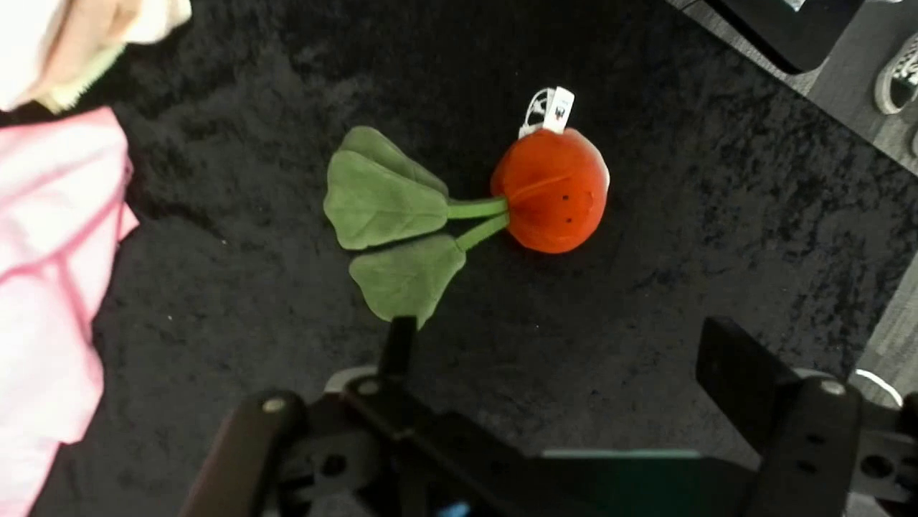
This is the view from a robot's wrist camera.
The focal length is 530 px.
Input: how far apart the round red-orange plush fruit seen at (549,177) and the pink cloth seen at (68,220)
Output: 11.0 inches
Input: I'm about to grab the round red-orange plush fruit. How wide is it?
Output: 2.6 inches
Input: what is distance of the round red-orange plush fruit to the camera
Output: 12.5 inches
